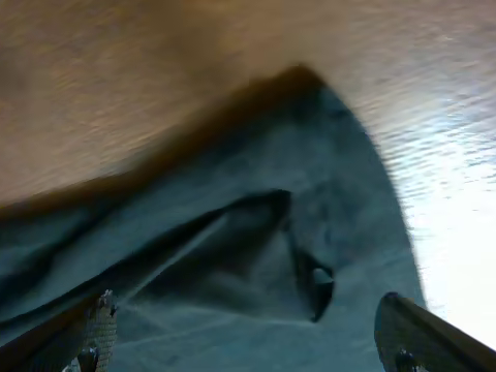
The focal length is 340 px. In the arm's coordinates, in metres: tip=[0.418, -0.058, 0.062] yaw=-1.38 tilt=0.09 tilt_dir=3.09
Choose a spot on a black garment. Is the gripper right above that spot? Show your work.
Black garment: at (261, 233)
Spot straight below the gripper: (250, 187)
Error right in the picture: about 0.006 m
Error up in the picture: about -0.025 m
Picture right, in the arm's axes = (cos(yaw), sin(yaw)) = (cos(-1.38), sin(-1.38)) = (0.190, -0.982)
Picture up, in the arm's axes = (-sin(yaw), cos(yaw)) = (0.982, 0.190)
Move = error right * picture right + error up * picture up = 0.006 * (0.190, -0.982) + (-0.025) * (0.982, 0.190) = (-0.023, -0.011) m
New position = tip + move = (0.418, -0.058) + (-0.023, -0.011) = (0.395, -0.069) m
Length of the move = sqrt((-0.023)^2 + (-0.011)^2) = 0.025 m
Lined up (within 0.02 m)? 0.025 >= 0.02, so no
